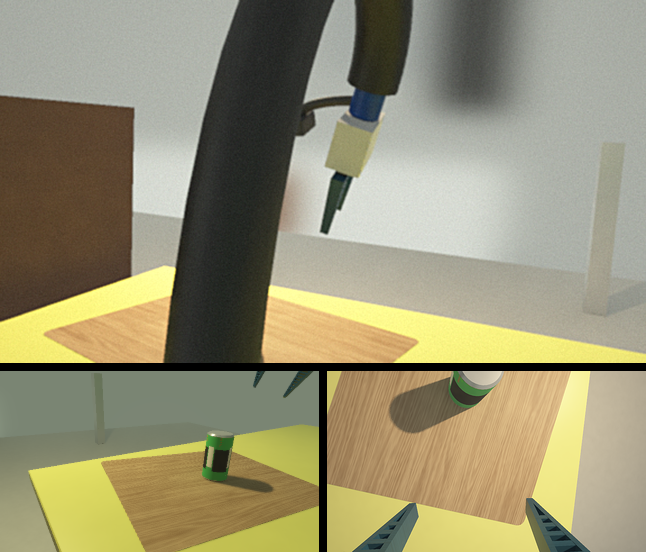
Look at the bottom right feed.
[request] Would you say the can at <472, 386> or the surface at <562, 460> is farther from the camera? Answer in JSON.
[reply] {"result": "surface at <562, 460>"}
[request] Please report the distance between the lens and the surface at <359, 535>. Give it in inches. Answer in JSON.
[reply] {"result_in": 12.2}
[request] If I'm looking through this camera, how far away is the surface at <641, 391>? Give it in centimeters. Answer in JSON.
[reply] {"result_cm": 159.2}
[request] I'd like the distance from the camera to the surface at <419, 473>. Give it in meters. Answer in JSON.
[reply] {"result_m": 0.330}
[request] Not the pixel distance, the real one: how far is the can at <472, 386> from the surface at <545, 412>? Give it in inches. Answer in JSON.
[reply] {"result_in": 8.9}
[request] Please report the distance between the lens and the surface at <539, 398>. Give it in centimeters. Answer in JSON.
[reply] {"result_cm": 39.0}
